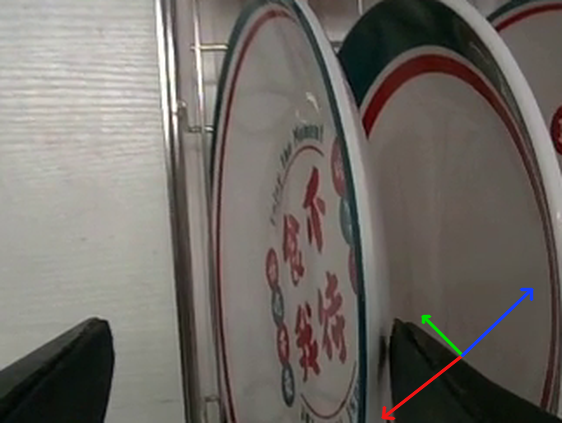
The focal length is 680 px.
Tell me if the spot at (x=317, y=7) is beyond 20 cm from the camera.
yes
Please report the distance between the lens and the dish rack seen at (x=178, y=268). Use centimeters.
35.5 cm
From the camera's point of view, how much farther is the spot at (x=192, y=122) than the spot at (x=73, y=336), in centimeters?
22.6 cm
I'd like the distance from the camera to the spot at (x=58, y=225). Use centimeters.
35.0 cm
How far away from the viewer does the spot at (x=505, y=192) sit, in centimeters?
19.5 cm
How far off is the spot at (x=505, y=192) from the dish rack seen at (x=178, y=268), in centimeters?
20.2 cm
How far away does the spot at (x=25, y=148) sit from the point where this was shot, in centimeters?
34.7 cm
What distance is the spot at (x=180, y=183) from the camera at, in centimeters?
35.4 cm
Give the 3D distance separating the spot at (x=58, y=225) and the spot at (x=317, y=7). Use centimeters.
17.3 cm
